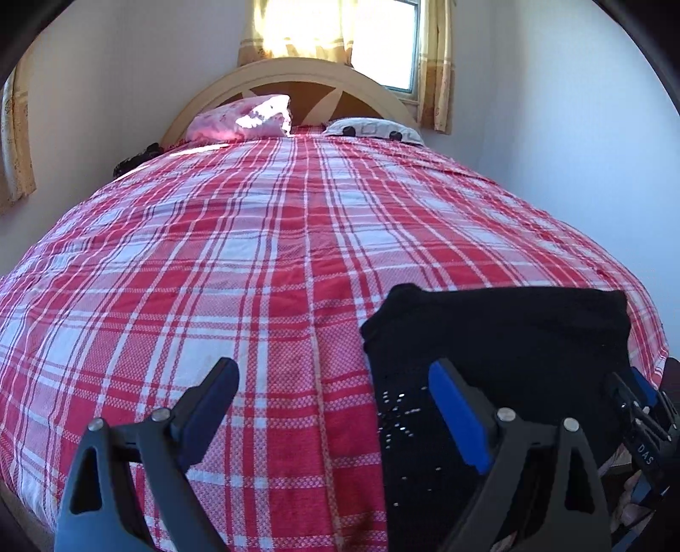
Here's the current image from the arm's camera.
Of the surface at (x=304, y=399) and the surface at (x=517, y=285), the one with the larger depth is the surface at (x=517, y=285).
The range from the camera to the surface at (x=318, y=206) is 401 mm.
The surface at (x=319, y=344) and the surface at (x=205, y=406) differ in depth, and the closer of them is the surface at (x=205, y=406).
The range from the camera to the surface at (x=386, y=167) is 705 mm.
The surface at (x=166, y=381) lies at roughly 150 mm from the camera.
The actual distance between the surface at (x=319, y=344) and the surface at (x=304, y=399) is close to 47 mm.
